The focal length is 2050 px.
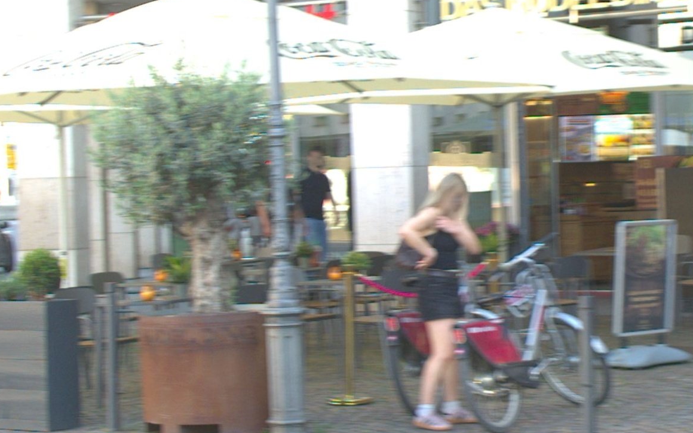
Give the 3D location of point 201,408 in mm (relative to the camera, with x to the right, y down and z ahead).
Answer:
(-892, 1169, 12568)

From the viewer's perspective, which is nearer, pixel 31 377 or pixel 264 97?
pixel 264 97

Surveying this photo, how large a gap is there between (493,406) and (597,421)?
0.86 metres

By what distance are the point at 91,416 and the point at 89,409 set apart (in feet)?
0.32

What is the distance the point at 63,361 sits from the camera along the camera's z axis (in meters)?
13.4

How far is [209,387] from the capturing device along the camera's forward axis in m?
12.5

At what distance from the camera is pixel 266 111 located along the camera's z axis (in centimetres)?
1260

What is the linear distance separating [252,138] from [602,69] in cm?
567

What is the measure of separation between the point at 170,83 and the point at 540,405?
3.05 m

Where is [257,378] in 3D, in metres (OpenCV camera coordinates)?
(-0.55, 0.99, 12.54)

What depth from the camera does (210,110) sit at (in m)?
12.5

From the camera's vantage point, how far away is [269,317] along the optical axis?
12561 mm

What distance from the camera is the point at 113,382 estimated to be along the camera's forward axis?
1469 centimetres

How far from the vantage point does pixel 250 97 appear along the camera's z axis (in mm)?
12456

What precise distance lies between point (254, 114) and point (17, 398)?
2.70m

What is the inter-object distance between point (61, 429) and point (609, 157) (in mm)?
22584

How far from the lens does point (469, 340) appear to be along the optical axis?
39.1 ft

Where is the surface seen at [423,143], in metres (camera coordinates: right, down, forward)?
(0.86, -0.81, 22.73)

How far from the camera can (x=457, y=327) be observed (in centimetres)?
1263
